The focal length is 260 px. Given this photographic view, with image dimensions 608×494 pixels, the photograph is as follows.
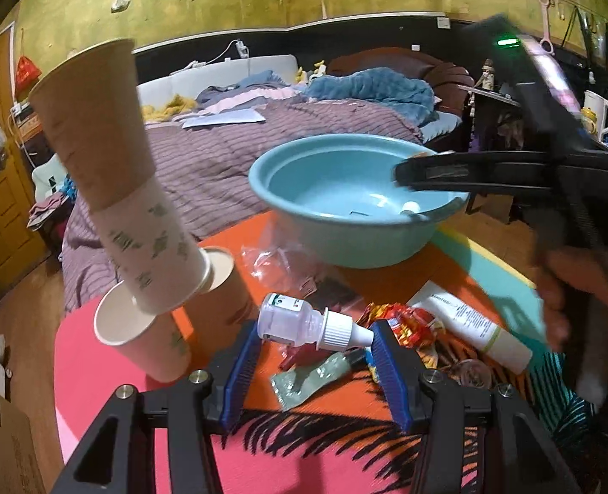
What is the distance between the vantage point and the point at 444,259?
0.976 ft

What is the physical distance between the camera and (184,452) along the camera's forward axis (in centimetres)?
4.5

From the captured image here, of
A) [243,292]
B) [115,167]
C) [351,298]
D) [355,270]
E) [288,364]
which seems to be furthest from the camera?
[355,270]

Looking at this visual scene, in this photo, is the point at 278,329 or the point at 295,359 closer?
the point at 278,329

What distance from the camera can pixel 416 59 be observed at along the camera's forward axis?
1351 millimetres

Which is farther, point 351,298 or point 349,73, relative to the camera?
point 349,73

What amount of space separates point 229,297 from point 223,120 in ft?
2.086

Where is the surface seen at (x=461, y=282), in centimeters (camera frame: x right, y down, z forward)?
(18.5, 4.0, 26.6)

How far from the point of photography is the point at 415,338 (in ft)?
0.585

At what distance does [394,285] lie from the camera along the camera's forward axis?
0.273 metres

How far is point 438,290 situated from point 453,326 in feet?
0.148

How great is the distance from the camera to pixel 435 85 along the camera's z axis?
1334mm

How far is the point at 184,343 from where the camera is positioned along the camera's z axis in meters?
0.206

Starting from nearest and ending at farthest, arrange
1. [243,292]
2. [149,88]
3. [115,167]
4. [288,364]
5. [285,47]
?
[115,167] < [288,364] < [243,292] < [149,88] < [285,47]

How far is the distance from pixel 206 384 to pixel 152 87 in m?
2.197

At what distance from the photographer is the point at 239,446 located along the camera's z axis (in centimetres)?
15.6

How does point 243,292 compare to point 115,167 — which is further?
point 243,292

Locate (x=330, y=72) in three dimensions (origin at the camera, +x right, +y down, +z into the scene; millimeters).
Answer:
(217, -1518, 1908)

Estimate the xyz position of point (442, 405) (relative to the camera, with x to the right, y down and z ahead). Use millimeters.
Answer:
(41, 46, 59)

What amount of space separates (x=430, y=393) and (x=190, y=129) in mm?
744

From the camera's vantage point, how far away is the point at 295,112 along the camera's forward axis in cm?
74.3

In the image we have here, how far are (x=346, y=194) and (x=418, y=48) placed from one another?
69.69 inches

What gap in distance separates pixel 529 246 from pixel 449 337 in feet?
4.455
